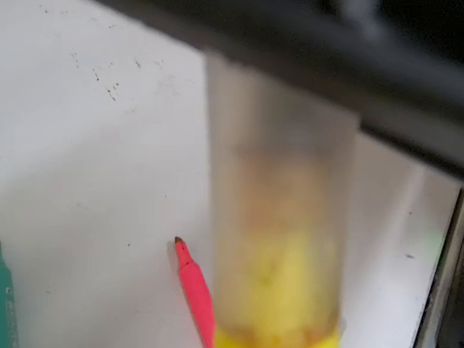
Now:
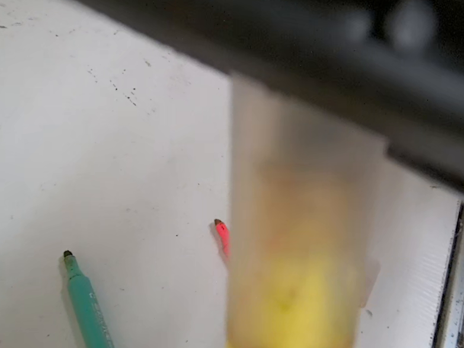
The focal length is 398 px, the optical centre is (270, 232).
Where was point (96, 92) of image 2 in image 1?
[75, 76]
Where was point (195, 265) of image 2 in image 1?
[142, 283]
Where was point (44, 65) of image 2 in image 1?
[23, 35]
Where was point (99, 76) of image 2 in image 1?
[83, 62]
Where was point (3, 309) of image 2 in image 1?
out of view
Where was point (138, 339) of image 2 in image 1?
out of view
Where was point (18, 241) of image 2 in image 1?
out of view
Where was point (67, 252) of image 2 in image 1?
out of view
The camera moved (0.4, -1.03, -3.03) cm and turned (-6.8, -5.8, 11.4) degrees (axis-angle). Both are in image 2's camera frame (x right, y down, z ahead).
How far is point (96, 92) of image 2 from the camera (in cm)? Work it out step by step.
Match in image 1: (75, 76)
Lens distortion: small, but non-square pixels can throw off triangulation
Depth ≈ 37.5 cm
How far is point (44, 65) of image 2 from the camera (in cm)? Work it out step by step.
Match in image 1: (23, 35)
Lens distortion: small, but non-square pixels can throw off triangulation
Depth ≈ 38.4 cm
